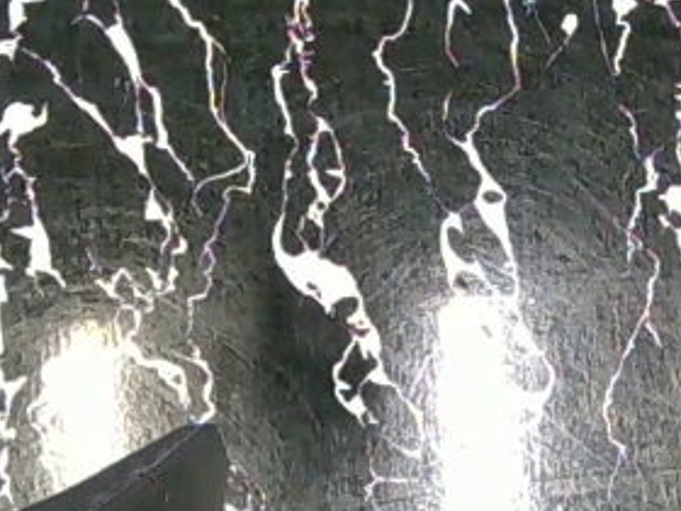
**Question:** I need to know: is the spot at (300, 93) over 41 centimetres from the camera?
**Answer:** nope

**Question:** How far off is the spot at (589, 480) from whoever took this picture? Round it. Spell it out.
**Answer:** thirty-two centimetres

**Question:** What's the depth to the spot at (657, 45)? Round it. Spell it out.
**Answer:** thirty-three centimetres

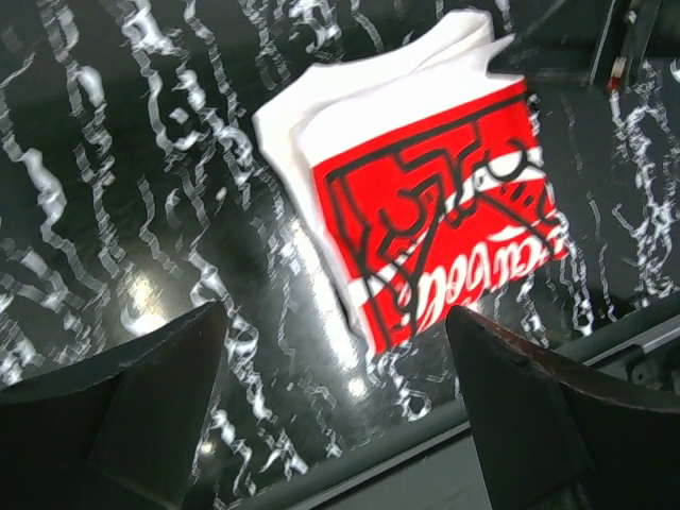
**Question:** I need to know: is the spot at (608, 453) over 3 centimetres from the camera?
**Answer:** yep

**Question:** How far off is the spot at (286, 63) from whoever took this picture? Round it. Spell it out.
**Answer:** thirty-four centimetres

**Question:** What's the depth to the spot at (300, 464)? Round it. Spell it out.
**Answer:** thirty-seven centimetres

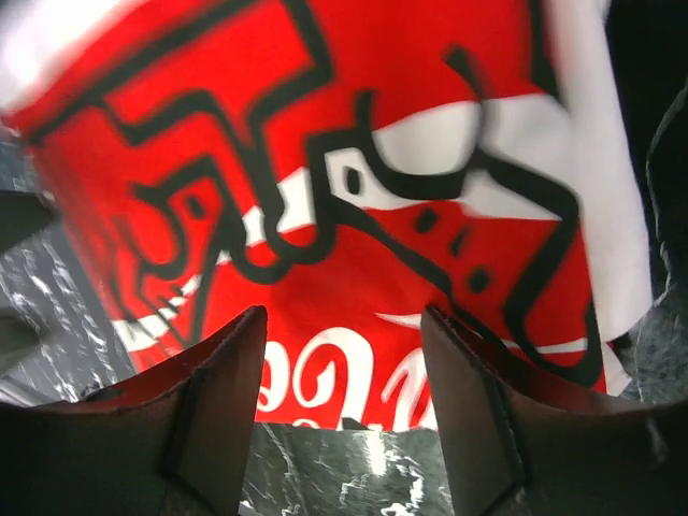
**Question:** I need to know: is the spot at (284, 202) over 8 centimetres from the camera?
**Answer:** yep

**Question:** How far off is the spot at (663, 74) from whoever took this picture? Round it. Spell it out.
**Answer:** ten centimetres

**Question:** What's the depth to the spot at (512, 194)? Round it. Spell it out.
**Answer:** twelve centimetres

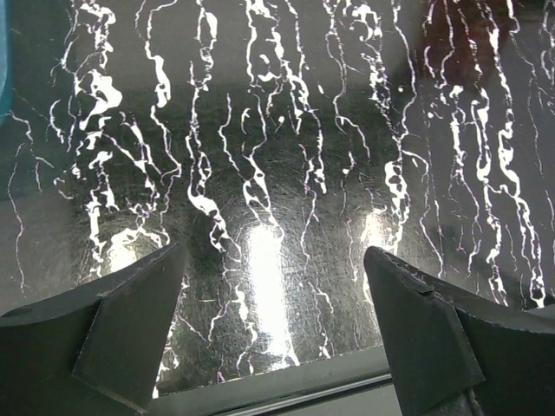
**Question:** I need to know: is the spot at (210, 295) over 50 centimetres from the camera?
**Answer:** nope

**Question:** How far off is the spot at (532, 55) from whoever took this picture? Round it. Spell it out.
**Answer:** forty-six centimetres

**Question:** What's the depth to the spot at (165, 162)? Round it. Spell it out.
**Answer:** thirty-three centimetres

